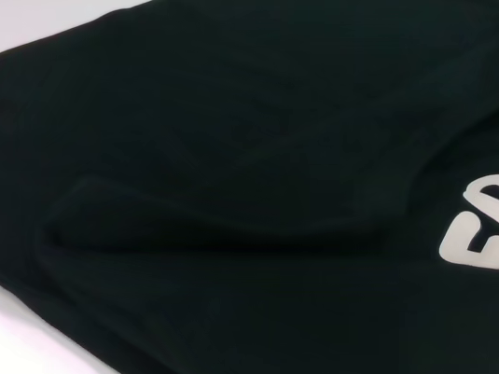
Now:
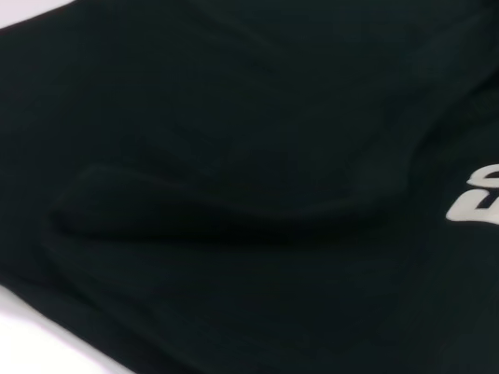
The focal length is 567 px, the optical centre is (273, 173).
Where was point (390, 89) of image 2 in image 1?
[436, 122]
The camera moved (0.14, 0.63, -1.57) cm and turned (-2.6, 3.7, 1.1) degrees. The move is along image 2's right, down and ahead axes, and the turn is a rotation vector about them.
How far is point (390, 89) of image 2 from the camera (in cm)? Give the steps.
Same point in image 1: (436, 122)
Lens distortion: small
Without the rotation = (436, 122) rotated by (2.6, -3.7, -1.1) degrees = (397, 94)
Parallax in x = 397 - 390 = 7 px, too small to triangulate
Depth ≈ 40.0 cm
